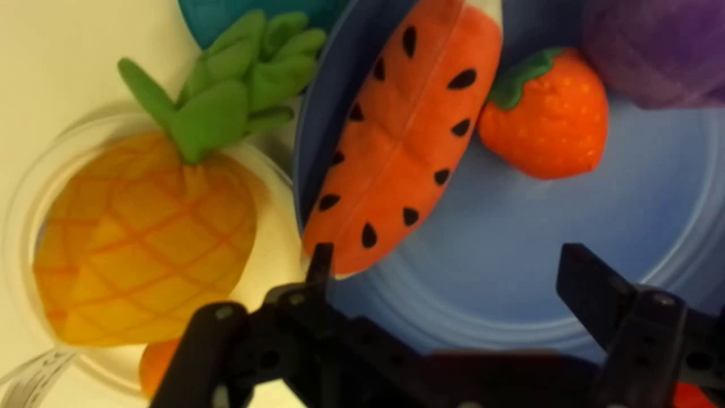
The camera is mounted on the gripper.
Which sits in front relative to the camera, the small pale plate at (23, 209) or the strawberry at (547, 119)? The strawberry
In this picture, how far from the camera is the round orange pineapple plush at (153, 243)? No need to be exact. 15 centimeters
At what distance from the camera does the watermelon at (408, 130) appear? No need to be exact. 17 centimeters
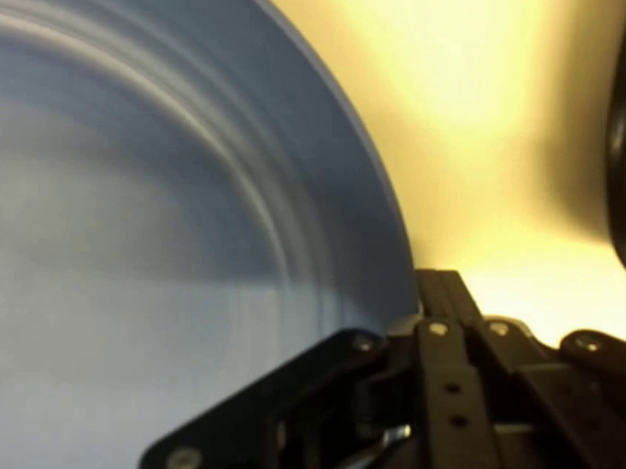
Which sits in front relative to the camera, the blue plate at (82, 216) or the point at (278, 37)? The point at (278, 37)
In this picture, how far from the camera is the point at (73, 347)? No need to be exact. 19 centimeters
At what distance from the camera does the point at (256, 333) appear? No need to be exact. 19 centimeters
